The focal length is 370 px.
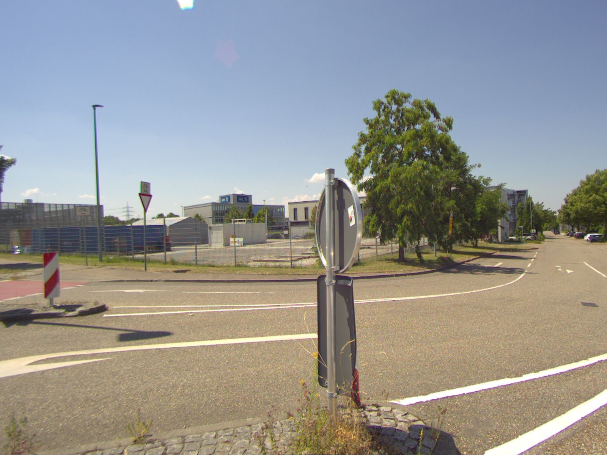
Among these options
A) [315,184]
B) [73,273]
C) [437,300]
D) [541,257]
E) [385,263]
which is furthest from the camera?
[541,257]

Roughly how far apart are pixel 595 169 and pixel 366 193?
199 feet

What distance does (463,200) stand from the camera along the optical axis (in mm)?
29656

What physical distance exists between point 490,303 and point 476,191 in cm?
2773

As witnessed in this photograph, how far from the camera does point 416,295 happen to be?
868 centimetres

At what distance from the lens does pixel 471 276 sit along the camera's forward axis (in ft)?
43.9

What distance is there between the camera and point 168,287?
9721 millimetres

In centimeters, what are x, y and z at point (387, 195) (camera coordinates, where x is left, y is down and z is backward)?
(-432, -157, -1900)

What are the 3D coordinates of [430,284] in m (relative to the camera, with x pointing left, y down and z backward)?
(-3.80, 1.64, -11.01)

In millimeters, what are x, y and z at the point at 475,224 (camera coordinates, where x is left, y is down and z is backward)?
(-13621, -226, -28915)

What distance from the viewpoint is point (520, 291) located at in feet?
33.1

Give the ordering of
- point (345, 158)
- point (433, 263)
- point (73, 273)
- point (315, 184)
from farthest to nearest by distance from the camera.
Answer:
point (345, 158)
point (433, 263)
point (73, 273)
point (315, 184)

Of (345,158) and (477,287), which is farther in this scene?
(345,158)

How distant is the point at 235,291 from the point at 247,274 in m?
3.86

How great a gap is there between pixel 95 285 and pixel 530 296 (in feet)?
36.9

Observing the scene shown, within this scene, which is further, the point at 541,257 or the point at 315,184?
the point at 541,257

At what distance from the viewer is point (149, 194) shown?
49.8ft

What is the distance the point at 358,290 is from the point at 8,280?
10.7 meters

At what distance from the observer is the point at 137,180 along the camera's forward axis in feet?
48.5

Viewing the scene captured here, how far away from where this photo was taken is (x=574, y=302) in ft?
27.7

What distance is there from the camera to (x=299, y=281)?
11586 millimetres

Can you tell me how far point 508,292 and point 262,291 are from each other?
655 cm

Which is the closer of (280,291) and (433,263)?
(280,291)
